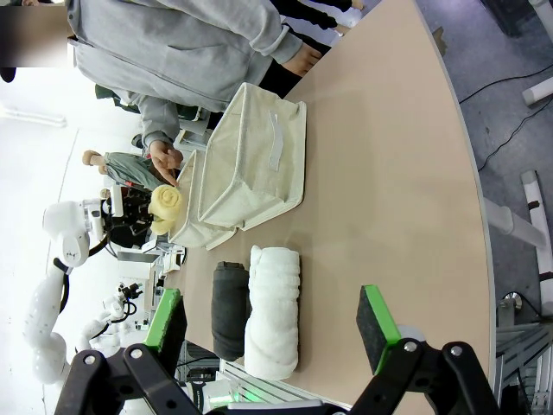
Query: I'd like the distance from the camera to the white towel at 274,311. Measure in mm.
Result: It's about 463 mm away.
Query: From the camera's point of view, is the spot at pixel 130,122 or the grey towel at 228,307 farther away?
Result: It's the spot at pixel 130,122.
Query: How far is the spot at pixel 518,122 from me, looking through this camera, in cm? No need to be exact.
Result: I'd say 92 cm.
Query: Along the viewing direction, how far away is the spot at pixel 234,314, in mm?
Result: Depth: 626 mm.
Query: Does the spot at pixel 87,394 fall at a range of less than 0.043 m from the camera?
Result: no
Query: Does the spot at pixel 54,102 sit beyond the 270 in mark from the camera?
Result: no
